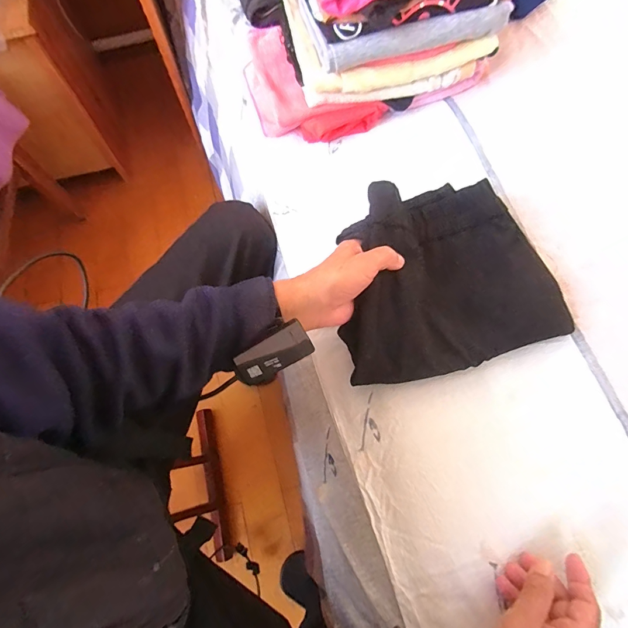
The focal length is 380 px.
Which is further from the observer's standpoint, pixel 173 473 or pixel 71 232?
pixel 71 232

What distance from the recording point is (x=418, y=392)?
1.439 ft

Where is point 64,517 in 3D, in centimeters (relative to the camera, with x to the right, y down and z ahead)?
(-13.0, 10.6, 20.0)

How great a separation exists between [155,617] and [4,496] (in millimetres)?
120

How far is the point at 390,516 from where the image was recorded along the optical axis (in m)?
0.41

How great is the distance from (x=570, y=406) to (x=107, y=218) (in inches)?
47.39

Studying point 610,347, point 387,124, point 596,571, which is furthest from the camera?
point 387,124

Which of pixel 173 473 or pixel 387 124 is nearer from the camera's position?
pixel 387 124

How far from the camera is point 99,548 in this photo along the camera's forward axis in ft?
0.70

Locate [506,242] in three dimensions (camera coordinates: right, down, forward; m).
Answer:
(0.230, -0.085, 0.460)

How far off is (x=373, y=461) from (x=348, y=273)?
211mm

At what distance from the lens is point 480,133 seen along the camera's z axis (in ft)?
1.90

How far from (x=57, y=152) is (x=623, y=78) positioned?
3.996 ft

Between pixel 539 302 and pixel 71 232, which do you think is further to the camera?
pixel 71 232

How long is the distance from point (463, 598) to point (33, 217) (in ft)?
4.11

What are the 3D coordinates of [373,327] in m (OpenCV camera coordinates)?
(0.064, 0.014, 0.411)

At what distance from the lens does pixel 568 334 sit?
0.45 m

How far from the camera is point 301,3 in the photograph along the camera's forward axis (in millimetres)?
531

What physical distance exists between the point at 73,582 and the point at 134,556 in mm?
43

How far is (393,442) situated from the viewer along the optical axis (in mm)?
426

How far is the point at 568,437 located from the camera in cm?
41.6

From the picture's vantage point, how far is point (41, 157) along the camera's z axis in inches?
38.72

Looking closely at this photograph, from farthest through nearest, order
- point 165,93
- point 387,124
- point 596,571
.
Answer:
1. point 165,93
2. point 387,124
3. point 596,571
